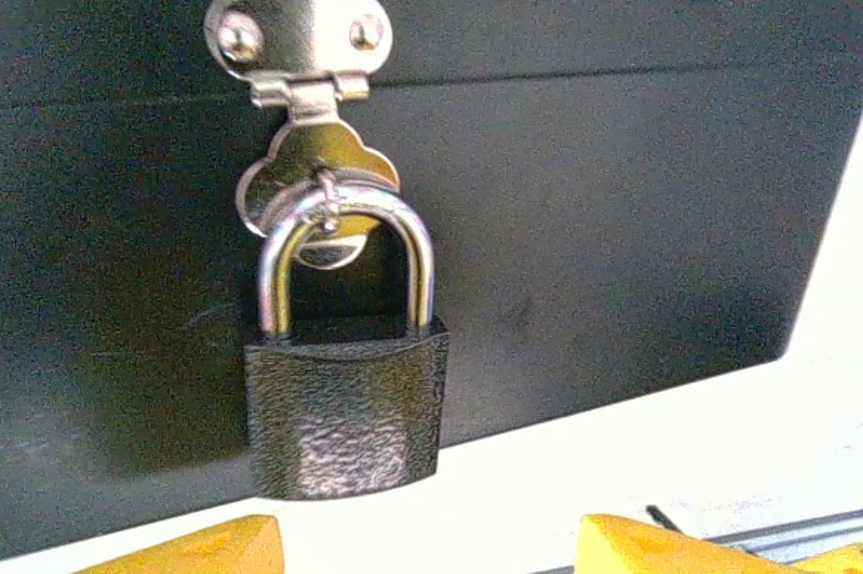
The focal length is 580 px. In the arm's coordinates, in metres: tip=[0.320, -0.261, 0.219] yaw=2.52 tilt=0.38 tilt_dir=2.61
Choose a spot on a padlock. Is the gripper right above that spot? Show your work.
Padlock: at (342, 410)
Spot straight below the gripper: (261, 237)
Error right in the image ≈ -0.009 m (measured parallel to the ground, though from here the point appears right of the landing spot)
Error up in the image ≈ 0.022 m (measured parallel to the ground, though from here the point appears below the landing spot)
Image right, in the arm's axes = (cos(yaw), sin(yaw)) = (cos(2.52), sin(2.52)) = (-0.813, 0.582)
Image up, in the arm's axes = (-sin(yaw), cos(yaw)) = (-0.582, -0.813)
Move = error right × image right + error up × image up = -0.009 × (-0.813, 0.582) + 0.022 × (-0.582, -0.813) = (-0.005, -0.023) m
New position = tip + move = (0.320, -0.261) + (-0.005, -0.023) = (0.315, -0.284) m
Distance to move = √((-0.005)² + (-0.023)²) = 0.024 m
Lined up (within 0.02 m)? 0.024 ≥ 0.02, so no
